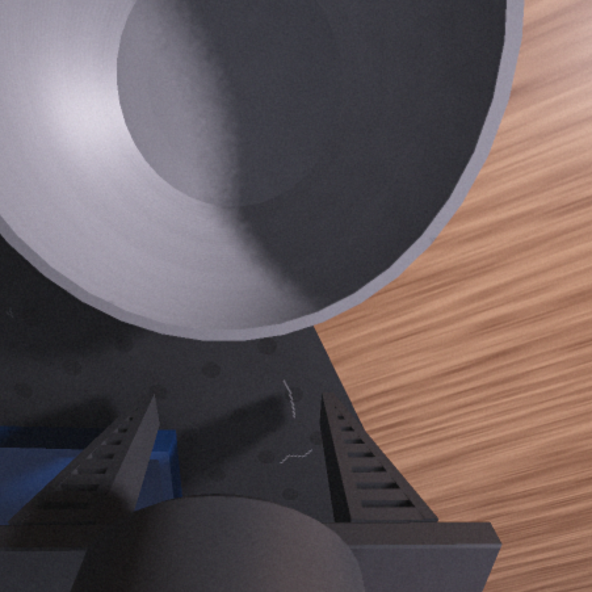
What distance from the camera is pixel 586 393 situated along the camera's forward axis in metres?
0.155

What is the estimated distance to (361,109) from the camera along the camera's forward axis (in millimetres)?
107

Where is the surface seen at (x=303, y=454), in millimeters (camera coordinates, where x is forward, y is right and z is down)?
(159, 3, 65)

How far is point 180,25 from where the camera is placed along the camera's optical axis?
0.332 ft

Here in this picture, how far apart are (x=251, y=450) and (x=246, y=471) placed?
12mm

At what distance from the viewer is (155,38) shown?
10.2 centimetres

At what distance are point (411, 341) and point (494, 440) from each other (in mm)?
59

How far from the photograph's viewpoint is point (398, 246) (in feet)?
0.301

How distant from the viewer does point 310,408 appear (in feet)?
0.496

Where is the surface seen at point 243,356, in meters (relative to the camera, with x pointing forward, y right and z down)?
(0.141, -0.020, 0.022)

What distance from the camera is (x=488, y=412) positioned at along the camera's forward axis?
157 mm

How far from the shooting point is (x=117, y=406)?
0.147 metres

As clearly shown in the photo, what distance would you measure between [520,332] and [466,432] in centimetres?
4.5

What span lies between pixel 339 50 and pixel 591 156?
0.081m

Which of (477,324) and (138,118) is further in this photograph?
(477,324)

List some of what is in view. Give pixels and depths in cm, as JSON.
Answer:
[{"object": "bowl", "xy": [215, 112], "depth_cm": 10.9}]

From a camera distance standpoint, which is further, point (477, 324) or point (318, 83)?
point (477, 324)
